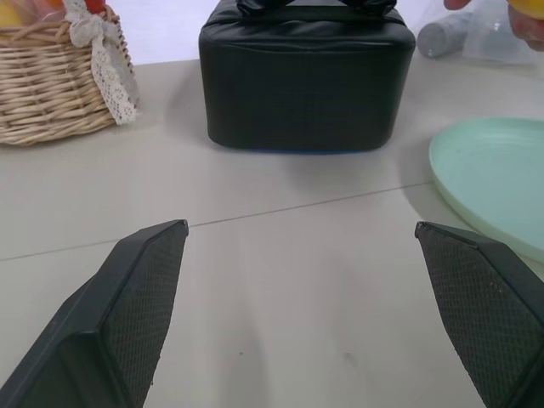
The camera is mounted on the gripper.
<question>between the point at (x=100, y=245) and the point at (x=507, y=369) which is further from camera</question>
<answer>point at (x=100, y=245)</answer>
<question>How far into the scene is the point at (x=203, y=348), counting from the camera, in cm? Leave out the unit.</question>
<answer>17.9</answer>
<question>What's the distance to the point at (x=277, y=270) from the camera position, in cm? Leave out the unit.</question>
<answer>22.0</answer>
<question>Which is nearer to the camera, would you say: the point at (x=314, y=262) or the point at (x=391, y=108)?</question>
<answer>point at (x=314, y=262)</answer>
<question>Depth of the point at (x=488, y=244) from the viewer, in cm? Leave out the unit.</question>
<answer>7.5</answer>
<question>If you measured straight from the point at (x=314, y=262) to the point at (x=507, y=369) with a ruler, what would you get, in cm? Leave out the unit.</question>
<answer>16.1</answer>
